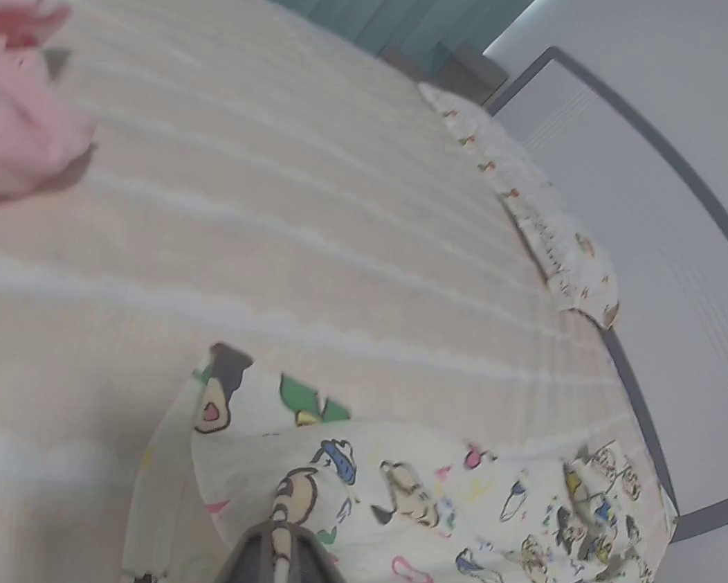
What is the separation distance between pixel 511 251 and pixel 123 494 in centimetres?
63.6

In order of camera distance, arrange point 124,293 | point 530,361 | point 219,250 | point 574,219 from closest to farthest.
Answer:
point 124,293 → point 219,250 → point 530,361 → point 574,219

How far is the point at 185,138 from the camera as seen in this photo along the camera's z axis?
0.754ft

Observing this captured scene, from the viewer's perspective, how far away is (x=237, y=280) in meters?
0.185

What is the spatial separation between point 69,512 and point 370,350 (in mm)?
181

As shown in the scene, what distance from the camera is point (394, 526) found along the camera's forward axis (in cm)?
12.7

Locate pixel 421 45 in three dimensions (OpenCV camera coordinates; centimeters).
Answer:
(28.8, -105.8, 144.0)

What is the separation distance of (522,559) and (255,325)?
0.213 meters

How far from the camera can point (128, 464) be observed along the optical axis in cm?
10.1

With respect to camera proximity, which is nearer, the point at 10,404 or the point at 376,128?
the point at 10,404

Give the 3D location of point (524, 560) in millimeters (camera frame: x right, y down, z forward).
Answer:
(108, 157, 181)

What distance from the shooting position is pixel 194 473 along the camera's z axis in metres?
0.106

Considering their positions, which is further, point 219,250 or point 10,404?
point 219,250

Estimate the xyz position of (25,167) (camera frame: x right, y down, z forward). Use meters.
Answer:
(-0.148, -0.064, 0.115)

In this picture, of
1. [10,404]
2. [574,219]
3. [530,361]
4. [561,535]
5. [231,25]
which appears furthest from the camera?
[574,219]

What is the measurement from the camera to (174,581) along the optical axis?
0.082m

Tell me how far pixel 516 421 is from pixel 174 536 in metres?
0.303

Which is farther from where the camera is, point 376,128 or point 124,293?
point 376,128

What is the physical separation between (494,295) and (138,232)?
39.0cm

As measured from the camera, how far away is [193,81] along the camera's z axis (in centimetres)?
29.0

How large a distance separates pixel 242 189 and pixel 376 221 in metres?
0.136

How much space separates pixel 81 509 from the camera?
81mm

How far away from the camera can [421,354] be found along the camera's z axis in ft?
0.858
